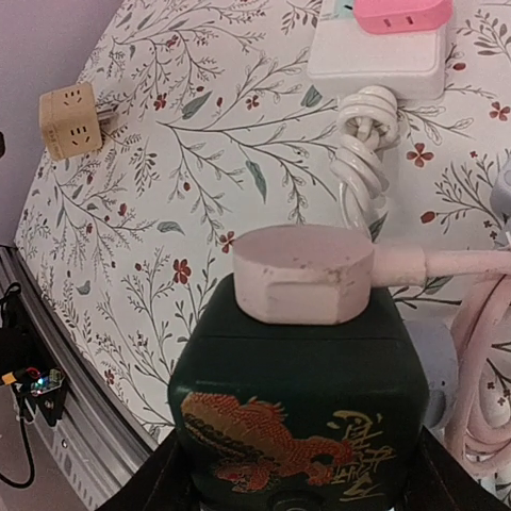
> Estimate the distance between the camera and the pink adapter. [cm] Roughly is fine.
That's 16 cm.
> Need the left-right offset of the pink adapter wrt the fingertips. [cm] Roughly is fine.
Probably 5 cm to the right.
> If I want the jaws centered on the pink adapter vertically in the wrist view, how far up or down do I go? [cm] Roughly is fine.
A correction of 13 cm up.
